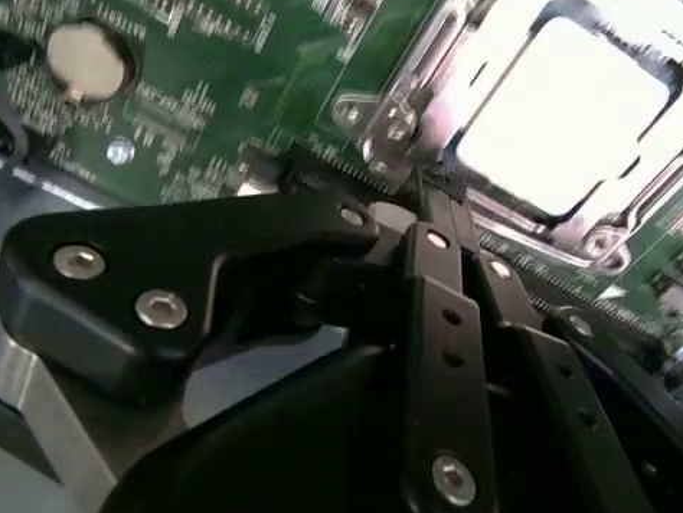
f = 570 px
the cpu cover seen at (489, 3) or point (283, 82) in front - The cpu cover seen at (489, 3).
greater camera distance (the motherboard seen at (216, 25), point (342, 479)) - The motherboard seen at (216, 25).
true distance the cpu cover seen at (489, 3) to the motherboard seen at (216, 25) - 6.9 cm.
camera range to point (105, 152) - 17.4 cm.
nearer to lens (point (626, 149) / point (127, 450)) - Point (127, 450).
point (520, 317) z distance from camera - 11.0 cm.
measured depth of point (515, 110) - 14.1 cm.
